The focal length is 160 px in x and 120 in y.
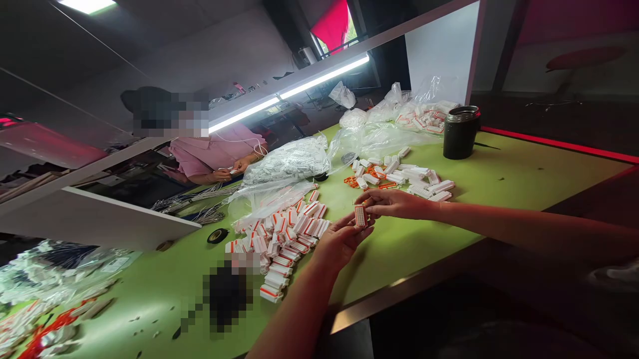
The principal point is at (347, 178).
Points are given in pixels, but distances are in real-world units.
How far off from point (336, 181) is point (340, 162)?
100 millimetres

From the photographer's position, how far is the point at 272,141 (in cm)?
351.9

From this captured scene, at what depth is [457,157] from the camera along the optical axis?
0.426 m

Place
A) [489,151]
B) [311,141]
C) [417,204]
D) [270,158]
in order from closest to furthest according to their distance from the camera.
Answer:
1. [417,204]
2. [489,151]
3. [270,158]
4. [311,141]

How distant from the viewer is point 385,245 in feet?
1.068

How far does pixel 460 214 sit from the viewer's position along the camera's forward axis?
0.234 meters

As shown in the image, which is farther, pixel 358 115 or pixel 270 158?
pixel 358 115

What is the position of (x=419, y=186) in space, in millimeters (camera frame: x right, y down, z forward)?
(172, 26, 388)

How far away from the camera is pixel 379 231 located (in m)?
0.352

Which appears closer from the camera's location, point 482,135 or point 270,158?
point 482,135

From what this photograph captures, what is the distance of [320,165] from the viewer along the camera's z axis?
555 millimetres

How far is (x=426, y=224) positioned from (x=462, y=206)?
0.362 feet

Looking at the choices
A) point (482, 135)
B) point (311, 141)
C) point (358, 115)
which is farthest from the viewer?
point (358, 115)

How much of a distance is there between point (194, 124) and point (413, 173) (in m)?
0.882

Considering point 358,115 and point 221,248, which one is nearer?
point 221,248

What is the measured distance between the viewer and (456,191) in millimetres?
367

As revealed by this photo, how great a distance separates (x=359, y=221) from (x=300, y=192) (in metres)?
0.283

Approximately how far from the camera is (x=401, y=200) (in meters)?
0.267

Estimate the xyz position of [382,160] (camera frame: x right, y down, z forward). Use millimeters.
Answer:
(110, -78, 515)

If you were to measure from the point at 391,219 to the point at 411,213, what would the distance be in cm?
11.9

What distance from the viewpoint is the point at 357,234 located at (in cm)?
32.0

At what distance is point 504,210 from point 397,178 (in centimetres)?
23.4

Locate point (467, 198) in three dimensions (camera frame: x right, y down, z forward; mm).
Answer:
(252, 56, 344)
